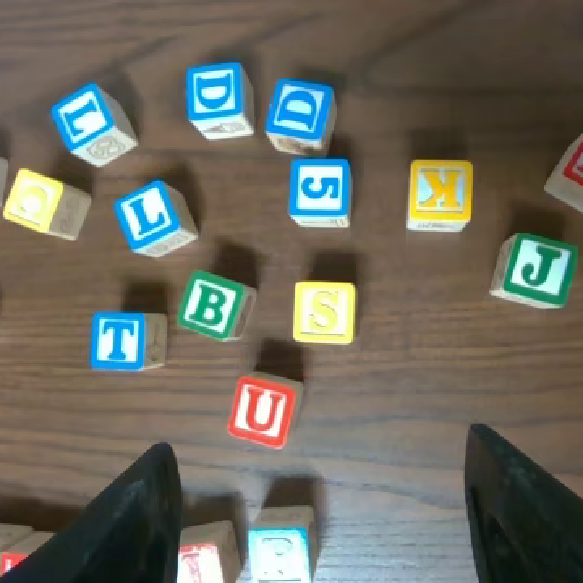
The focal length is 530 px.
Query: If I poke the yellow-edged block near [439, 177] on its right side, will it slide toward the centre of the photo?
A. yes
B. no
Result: A.
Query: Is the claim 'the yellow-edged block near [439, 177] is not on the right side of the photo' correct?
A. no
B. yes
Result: A.
